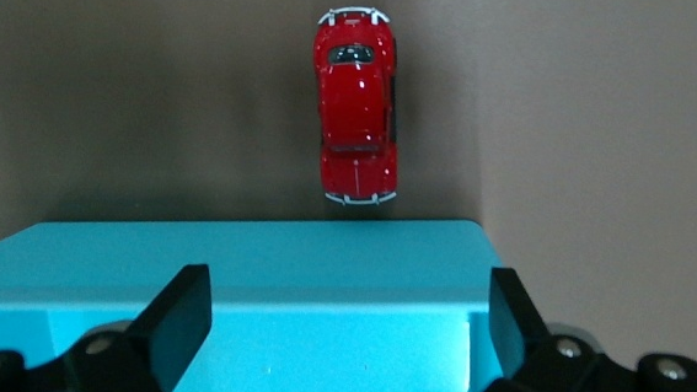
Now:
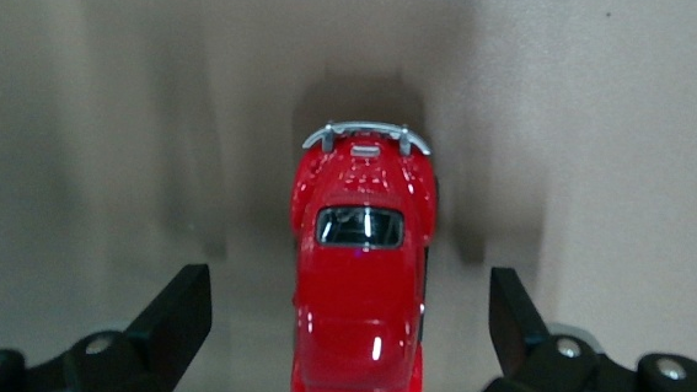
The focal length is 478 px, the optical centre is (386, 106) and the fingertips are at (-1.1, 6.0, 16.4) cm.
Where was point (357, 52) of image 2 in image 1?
out of view
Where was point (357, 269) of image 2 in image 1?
[351, 75]
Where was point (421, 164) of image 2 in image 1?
[383, 27]
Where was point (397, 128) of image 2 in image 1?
[369, 8]
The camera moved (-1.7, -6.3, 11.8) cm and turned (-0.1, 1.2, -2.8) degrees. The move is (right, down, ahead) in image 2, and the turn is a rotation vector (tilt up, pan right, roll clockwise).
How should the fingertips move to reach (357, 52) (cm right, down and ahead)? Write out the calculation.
In image 1: out of view, so can't triangulate
Depth by eye ~ 15.7 cm
Right of the camera = (x - centre x) * depth / focal length = (357 - 386) * 15.7 / 478 = -1.0 cm
Down from the camera = (y - centre y) * depth / focal length = (52 - 106) * 15.7 / 478 = -1.8 cm
Offset = (right, down, depth) - fingertips = (-1.0, -1.8, 15.7) - (-1.1, 6.0, 16.4) = (0.1, -7.8, -0.7) cm
Between the fingers? no
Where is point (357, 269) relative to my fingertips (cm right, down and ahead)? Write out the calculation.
In image 1: (351, 75)
Lens distortion: small
Corrected for the turn = (351, 75) rotated by (0.1, -1.2, 2.8) degrees = (342, 72)
Disparity in y = 72 - 269 = -197 px
Pixels from centre = 72 - 106 = -34 px
Depth = (focal length * move down - pixels from centre * move ahead) / disparity = (478 * (-6.3) - (-34) * 11.8) / (-197) = (-3011.4 - (-401.2)) / (-197) = -2610.2 / (-197) = 13.2 cm
Right of the camera = (x - centre x) * depth / focal length = (357 - 386) * 13.2 / 478 = -0.8 cm
Down from the camera = (y - centre y) * depth / focal length = (269 - 106) * 13.2 / 478 = 4.5 cm
Offset = (right, down, depth) - fingertips = (-0.8, 4.5, 13.2) - (-1.1, 6.0, 16.4) = (0.3, -1.5, -3.2) cm
Between the fingers? maybe
